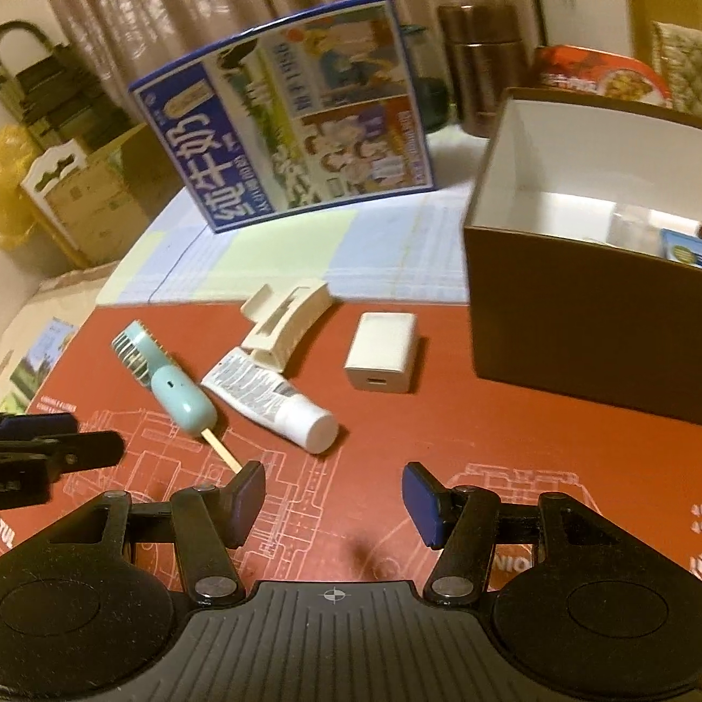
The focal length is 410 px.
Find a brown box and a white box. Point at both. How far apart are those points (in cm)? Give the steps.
Brown box: pixel (570, 313), depth ≈ 17.5 cm
White box: pixel (381, 357), depth ≈ 26.3 cm
Gap in the image plane ≈ 8.9 cm
Depth gap = 26.3 − 17.5 = 8.8 cm
Distance = √(gap in the image plane² + depth gap²) = √(8.9² + 8.8²) = 12.5 cm
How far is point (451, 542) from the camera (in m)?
0.072
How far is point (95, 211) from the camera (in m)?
1.075
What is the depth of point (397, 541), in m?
0.213
